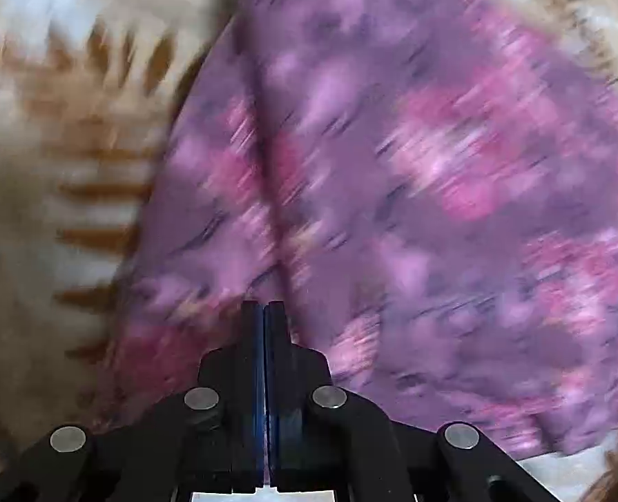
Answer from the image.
Need the farther of point (94, 194) and point (397, 172) from the camera. -> point (397, 172)
does the camera sit more than 3.2 in from the purple cloth at (402, 177) -> yes
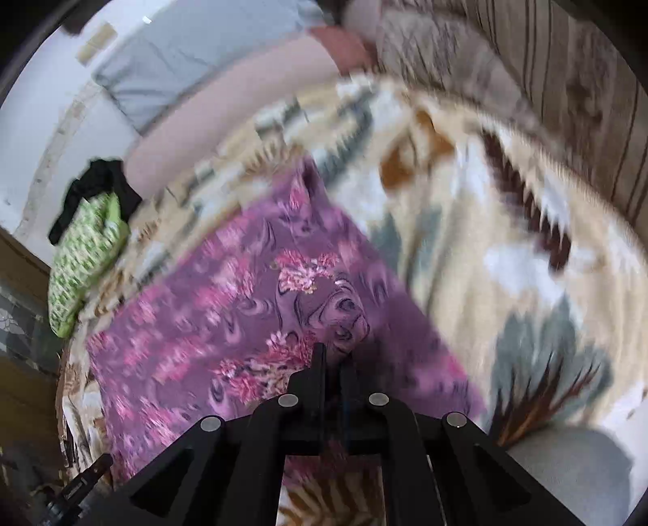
Need the farther of the blanket at (506, 251) and the cloth at (226, 308) from the camera. -> cloth
does the camera sit more than 5 in from point (376, 144) -> yes
